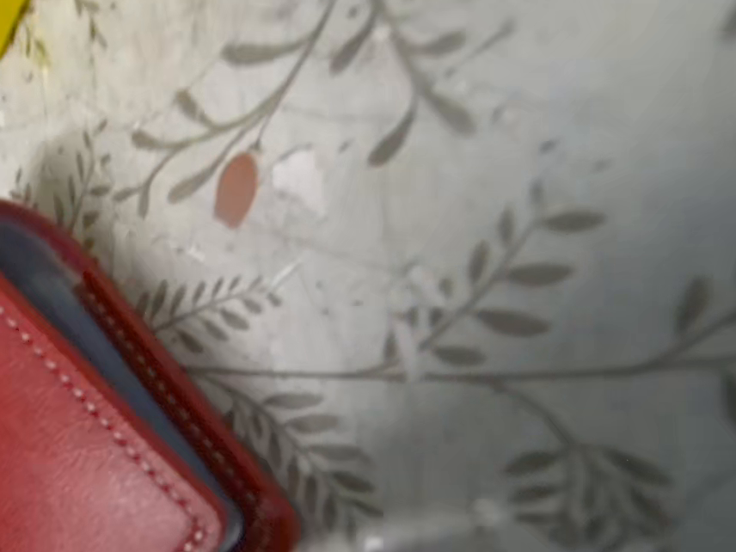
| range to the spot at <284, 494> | 9 cm |
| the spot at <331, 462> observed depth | 9 cm |
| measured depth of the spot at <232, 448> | 8 cm |
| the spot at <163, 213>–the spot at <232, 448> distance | 4 cm |
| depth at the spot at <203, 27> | 9 cm |
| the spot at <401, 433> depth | 8 cm |
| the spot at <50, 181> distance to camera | 10 cm |
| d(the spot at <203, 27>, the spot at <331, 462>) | 6 cm |
